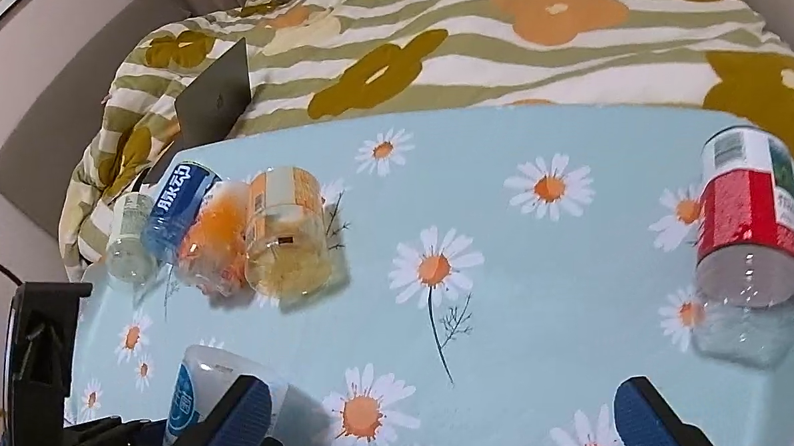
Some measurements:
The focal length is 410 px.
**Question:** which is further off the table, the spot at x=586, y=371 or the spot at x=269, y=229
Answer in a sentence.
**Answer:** The spot at x=269, y=229 is higher.

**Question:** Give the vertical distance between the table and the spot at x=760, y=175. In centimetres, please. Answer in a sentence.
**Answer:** It's 6.0 centimetres up.

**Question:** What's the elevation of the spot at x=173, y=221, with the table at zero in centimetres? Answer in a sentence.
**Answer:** It's 5.1 centimetres up.

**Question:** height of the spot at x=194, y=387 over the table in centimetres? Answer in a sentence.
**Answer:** Its height is 7.4 centimetres.

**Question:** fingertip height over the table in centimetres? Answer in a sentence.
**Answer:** The drop is 9.7 centimetres.

